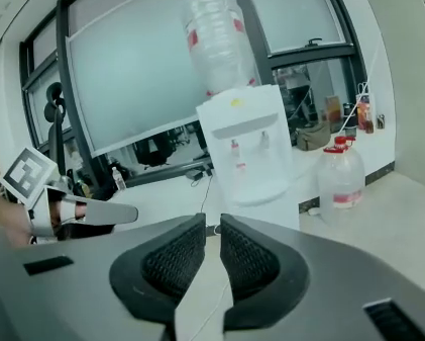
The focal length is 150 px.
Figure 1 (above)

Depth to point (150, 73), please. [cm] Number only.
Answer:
99.1
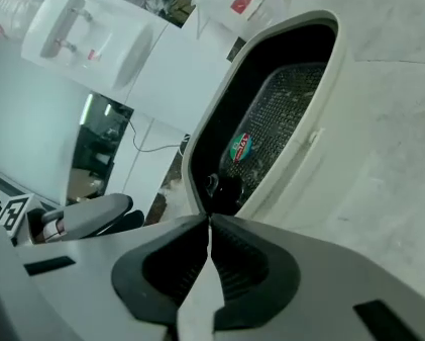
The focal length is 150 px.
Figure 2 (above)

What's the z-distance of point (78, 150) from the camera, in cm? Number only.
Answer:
93.3
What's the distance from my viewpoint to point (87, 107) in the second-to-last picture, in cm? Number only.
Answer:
110.5
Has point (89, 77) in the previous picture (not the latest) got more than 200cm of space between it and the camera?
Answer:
no
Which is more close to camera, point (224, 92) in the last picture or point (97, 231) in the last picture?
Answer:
point (97, 231) in the last picture
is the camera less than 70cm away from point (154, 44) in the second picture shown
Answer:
yes
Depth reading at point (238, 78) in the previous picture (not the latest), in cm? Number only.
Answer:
48.4
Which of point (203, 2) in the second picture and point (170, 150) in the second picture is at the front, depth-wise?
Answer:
point (203, 2) in the second picture
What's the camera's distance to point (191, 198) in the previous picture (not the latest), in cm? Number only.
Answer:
94.9
